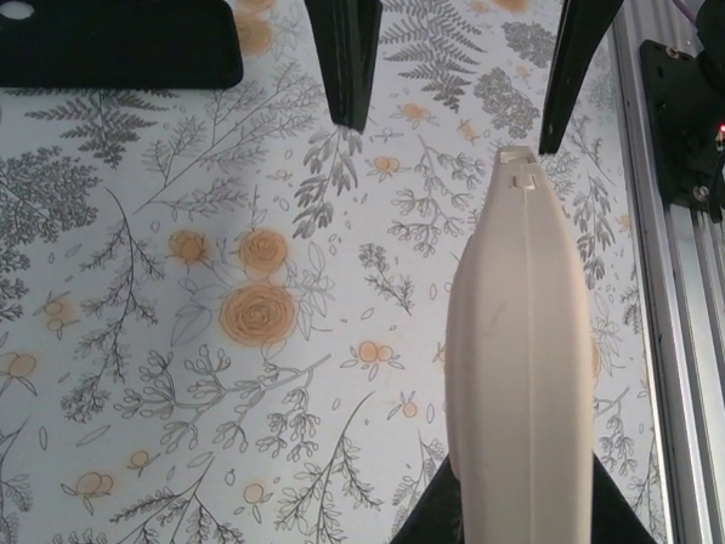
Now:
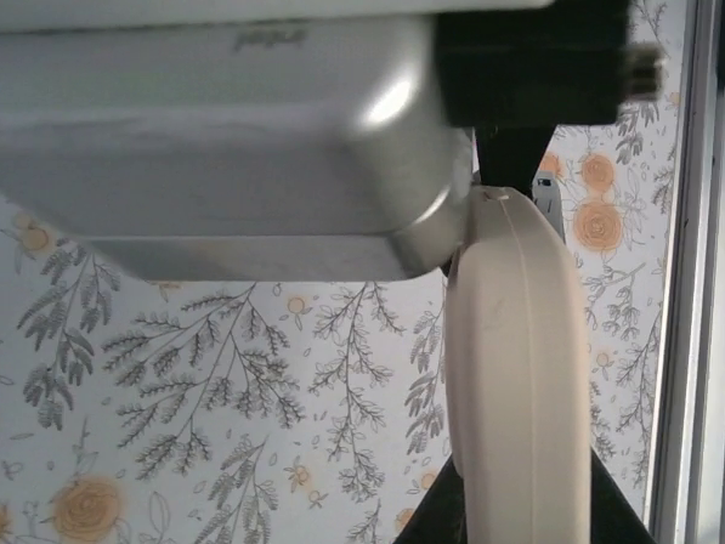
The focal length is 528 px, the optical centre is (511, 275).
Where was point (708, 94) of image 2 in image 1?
[656, 212]
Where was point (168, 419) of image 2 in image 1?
out of view
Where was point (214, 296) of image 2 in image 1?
[153, 498]
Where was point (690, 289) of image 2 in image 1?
[679, 408]
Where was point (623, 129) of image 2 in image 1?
[583, 255]
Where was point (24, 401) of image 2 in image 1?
out of view
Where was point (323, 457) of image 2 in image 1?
out of view
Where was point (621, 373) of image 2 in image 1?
hidden
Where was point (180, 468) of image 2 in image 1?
out of view
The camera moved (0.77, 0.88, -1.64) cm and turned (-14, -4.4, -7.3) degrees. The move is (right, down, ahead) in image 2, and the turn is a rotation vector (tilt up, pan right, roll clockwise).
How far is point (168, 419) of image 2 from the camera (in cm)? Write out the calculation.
Same point in image 1: out of view, so can't triangulate
Depth by eye: about 27.5 cm
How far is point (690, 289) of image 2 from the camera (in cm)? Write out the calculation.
Same point in image 1: (679, 408)
Lens distortion: small
Corrected for the turn = (679, 408) rotated by (14, 4.4, 7.3) degrees = (708, 301)
Disparity in x = 708 - 690 = 18 px
Pixels from centre = 708 - 511 = 197 px
Depth = (focal length * move right - pixels from centre * move ahead) / disparity = (528 * 0.77 - 197 * (-1.64)) / 18 = (406.56 - (-323.08)) / 18 = 729.64 / 18 = 40.5 cm
